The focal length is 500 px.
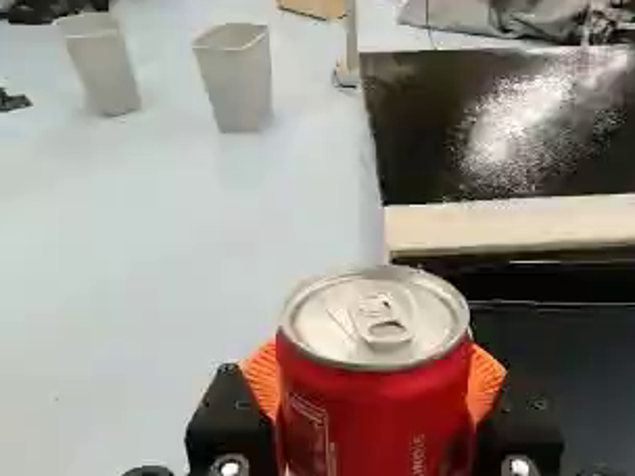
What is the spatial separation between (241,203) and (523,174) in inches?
58.79

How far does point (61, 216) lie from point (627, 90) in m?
1.782

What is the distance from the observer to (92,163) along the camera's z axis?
6.900 feet

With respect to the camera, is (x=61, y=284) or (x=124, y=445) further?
(x=61, y=284)

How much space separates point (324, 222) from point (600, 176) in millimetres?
1329

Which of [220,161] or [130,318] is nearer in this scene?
[130,318]

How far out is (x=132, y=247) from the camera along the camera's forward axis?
5.423 ft

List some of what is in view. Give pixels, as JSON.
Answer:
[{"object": "can", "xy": [374, 460]}]

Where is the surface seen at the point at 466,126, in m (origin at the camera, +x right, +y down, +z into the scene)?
(0.141, -0.105, 0.462)

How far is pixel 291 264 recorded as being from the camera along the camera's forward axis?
152.9cm

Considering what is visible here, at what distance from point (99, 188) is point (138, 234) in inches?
14.76

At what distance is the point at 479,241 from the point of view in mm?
327

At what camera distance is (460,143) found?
0.437 m

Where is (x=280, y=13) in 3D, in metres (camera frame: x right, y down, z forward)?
(-0.251, -1.625, 3.768)

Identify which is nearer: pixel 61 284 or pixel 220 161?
pixel 61 284

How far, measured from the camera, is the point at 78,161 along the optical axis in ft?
6.967

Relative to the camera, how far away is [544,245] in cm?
32.0

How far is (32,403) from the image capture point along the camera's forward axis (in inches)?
47.22
